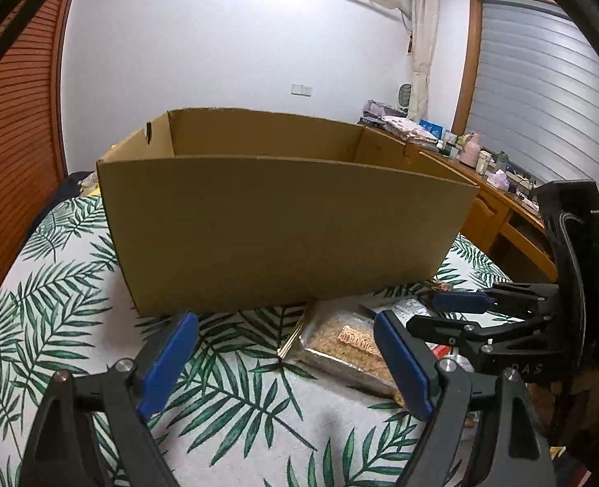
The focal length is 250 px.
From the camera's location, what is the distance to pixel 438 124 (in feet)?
5.579

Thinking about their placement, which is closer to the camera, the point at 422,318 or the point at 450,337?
the point at 450,337

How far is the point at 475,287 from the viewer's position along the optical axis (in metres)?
0.273

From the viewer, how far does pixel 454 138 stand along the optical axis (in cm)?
153.2

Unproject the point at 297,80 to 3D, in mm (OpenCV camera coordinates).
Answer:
(-5, -1305, 1708)

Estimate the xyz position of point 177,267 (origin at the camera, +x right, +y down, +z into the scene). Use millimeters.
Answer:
(-77, 15, 144)

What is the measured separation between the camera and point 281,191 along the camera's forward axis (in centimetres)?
13.5

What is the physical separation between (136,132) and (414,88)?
7.274 ft

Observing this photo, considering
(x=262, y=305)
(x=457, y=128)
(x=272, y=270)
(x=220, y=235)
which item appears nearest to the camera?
(x=220, y=235)

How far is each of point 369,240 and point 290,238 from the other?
0.210 feet

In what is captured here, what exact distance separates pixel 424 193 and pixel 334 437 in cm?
18.1

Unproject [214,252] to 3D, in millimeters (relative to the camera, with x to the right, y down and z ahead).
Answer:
(-51, 5, 147)

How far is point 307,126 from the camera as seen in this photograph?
1.127ft

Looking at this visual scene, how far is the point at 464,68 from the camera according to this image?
1269 millimetres

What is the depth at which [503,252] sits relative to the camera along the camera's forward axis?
1174mm

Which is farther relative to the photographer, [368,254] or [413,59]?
[413,59]

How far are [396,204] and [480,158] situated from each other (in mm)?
1665

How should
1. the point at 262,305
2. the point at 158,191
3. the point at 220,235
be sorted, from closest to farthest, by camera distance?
1. the point at 158,191
2. the point at 220,235
3. the point at 262,305

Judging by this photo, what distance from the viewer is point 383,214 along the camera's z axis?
173 millimetres

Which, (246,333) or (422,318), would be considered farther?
(246,333)

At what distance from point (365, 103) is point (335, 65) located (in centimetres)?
47.3

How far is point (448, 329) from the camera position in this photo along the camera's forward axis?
137mm

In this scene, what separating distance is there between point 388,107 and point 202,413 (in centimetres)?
226.4
